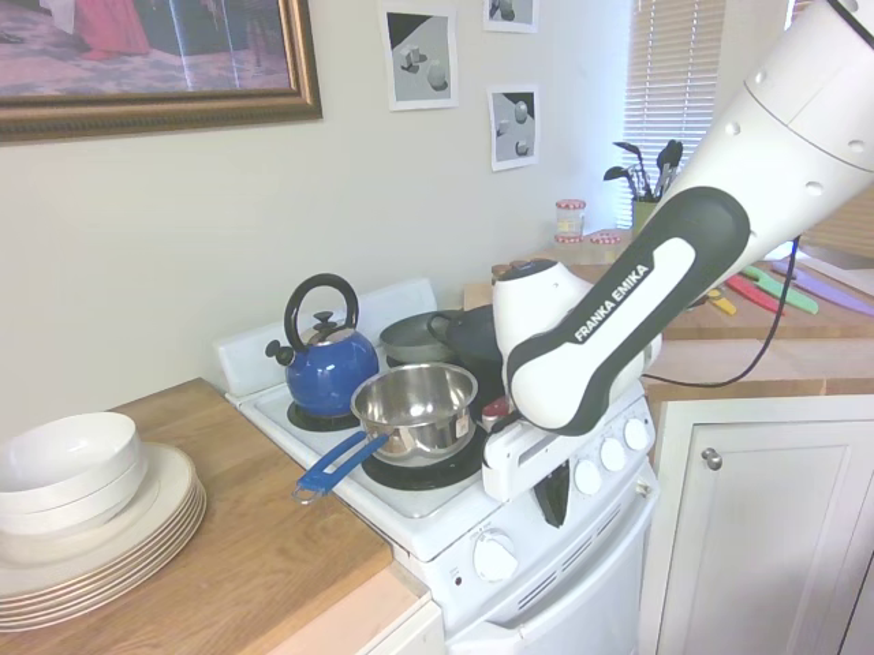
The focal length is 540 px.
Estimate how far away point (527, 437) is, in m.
0.608
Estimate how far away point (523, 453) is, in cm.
61.3
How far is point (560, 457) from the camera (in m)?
0.655
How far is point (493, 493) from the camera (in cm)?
61.0
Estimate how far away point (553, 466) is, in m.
0.650
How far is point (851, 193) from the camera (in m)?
0.357
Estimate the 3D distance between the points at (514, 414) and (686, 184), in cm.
31.9
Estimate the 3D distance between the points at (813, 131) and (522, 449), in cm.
40.3
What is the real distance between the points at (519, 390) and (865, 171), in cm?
29.1
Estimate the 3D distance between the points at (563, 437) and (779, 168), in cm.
39.2
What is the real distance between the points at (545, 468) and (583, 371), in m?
0.237
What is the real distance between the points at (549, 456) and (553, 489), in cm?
5.7
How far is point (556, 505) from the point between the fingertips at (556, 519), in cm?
3.6
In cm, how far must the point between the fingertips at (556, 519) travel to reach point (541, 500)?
4.1
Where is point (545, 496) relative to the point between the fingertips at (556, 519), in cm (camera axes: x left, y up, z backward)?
2.0, 4.0, 2.9
